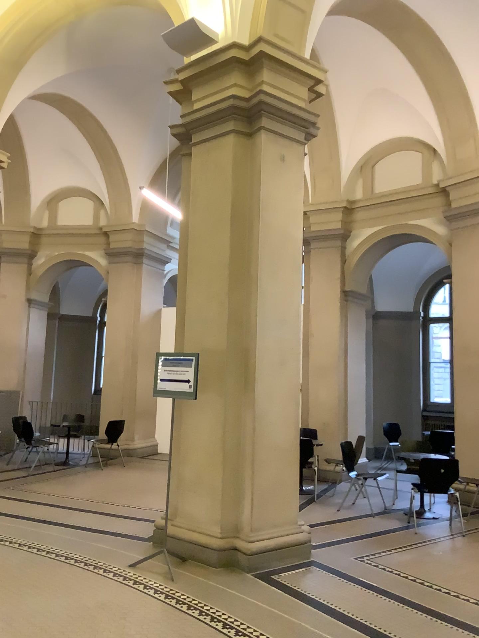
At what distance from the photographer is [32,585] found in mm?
3934

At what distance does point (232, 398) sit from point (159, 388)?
2.16 feet

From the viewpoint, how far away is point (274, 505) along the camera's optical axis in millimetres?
4816

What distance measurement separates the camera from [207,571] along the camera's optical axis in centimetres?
432

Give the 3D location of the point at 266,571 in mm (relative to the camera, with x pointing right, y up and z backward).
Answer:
(215, -2066, -4332)

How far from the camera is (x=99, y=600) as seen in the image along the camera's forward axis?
3730 millimetres

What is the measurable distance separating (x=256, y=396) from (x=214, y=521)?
3.78 feet

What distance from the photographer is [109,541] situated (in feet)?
16.1

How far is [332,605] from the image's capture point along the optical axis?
3770 millimetres

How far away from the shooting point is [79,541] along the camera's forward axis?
4.88m

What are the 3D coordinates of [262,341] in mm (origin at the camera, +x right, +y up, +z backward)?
(197, -223, -4891)

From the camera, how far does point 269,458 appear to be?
4.85 metres

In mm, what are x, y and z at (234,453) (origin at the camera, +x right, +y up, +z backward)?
(-54, -1217, -4742)

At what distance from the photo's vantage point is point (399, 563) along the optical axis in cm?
463
